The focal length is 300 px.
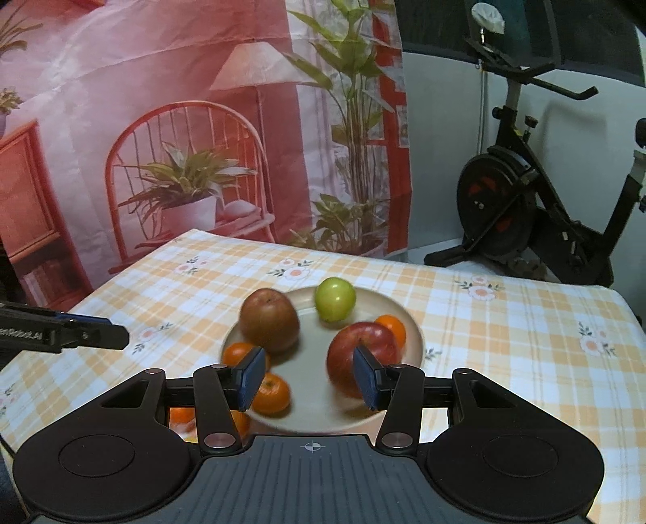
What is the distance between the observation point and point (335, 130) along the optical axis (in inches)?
30.28

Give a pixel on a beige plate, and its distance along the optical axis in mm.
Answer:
[315,363], 288 mm

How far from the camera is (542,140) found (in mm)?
932

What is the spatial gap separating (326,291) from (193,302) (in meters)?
0.205

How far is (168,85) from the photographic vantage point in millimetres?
523

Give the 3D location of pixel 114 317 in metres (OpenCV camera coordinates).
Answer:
(-0.305, 0.056, 0.400)

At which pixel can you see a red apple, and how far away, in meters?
[342, 357], 0.224 meters

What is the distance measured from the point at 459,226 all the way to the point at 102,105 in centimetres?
163.1

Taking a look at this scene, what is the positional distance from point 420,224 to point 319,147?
2.749ft

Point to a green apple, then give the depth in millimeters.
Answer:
(335, 298), 319 millimeters

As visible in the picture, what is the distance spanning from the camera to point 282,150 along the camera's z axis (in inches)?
28.93

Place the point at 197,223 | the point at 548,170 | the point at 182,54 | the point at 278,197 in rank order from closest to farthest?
the point at 182,54
the point at 197,223
the point at 278,197
the point at 548,170

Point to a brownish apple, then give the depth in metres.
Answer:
[269, 325], 0.277 metres

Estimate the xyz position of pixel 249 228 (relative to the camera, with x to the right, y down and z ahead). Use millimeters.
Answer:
(-159, -142, 789)

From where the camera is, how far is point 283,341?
0.285 metres

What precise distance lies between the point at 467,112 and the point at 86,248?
1.649 m

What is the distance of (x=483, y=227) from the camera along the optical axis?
3.817ft

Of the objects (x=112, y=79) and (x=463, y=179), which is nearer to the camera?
(x=112, y=79)

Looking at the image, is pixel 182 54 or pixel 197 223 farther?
pixel 197 223

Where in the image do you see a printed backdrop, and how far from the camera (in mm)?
(162, 141), 582 mm

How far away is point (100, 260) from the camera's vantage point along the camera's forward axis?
0.625 m

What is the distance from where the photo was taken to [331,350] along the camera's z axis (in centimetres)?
23.3
